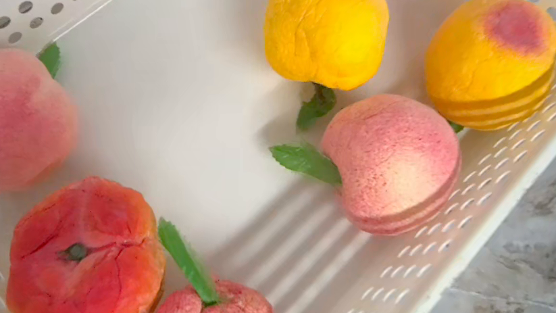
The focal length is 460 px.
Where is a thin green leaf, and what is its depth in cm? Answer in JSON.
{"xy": [181, 253], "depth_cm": 21.3}
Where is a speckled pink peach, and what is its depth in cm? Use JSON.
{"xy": [1, 114], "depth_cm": 20.8}
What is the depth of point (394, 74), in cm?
30.0
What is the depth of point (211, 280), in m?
0.214
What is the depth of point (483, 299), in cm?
26.3
